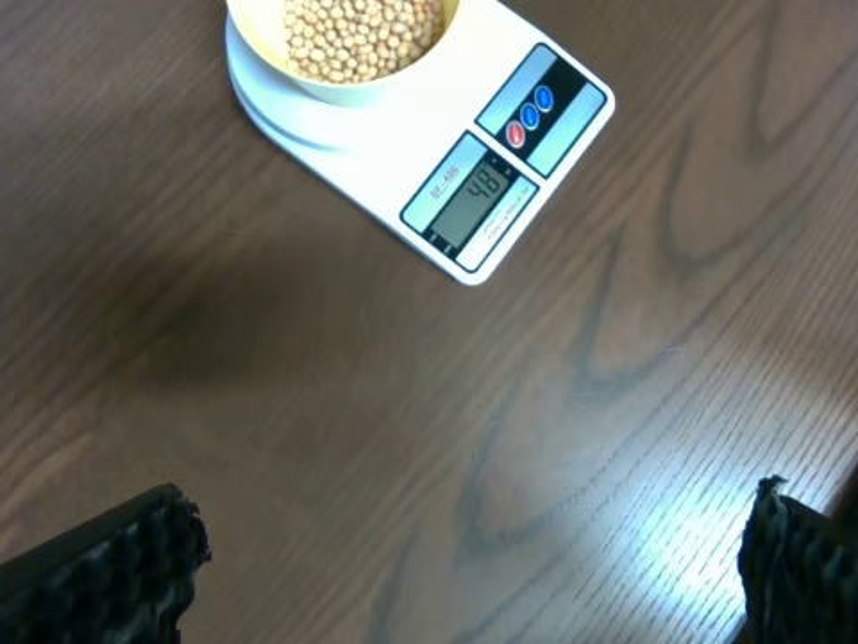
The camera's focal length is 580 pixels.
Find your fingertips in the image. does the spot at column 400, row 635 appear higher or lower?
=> The spot at column 400, row 635 is lower in the image.
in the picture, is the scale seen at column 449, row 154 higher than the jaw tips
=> Yes.
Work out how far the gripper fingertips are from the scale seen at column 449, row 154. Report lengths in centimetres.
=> From the fingertips, the distance to the scale seen at column 449, row 154 comes to 28.1 cm.
